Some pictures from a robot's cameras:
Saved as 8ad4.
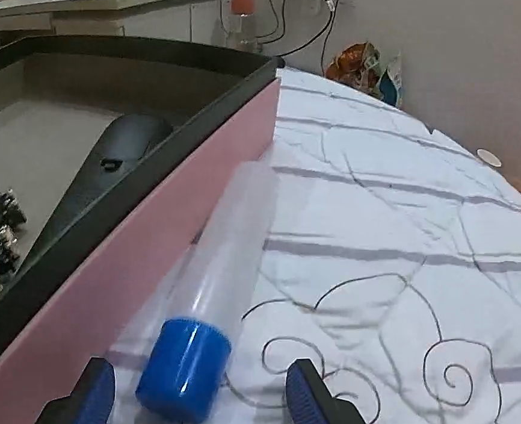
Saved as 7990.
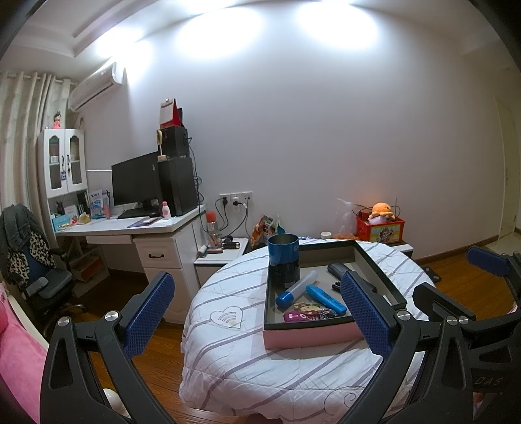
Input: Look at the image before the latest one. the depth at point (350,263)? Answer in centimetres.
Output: Roughly 16.3cm from the viewpoint.
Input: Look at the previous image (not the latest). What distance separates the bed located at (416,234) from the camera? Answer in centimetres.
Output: Its depth is about 18.4cm.
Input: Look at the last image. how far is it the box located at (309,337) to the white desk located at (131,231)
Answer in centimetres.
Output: Looks like 107.6cm.
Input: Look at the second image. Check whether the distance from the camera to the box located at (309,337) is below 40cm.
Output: yes
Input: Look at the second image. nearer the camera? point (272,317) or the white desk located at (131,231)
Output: Point (272,317) is closest.
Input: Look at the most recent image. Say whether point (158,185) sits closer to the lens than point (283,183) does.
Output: yes
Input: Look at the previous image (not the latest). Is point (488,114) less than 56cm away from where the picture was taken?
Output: no
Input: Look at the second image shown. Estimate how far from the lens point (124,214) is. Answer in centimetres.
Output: The depth is 131.5cm.
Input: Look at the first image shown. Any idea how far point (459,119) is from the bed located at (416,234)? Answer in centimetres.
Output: It comes to 91.0cm.
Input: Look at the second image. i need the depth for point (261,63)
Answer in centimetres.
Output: It's about 114.7cm away.
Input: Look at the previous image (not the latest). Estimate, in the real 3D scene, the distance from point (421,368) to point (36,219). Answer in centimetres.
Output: They're about 18.3cm apart.
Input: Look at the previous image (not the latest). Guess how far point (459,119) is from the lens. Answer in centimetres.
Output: Roughly 90.7cm from the viewpoint.
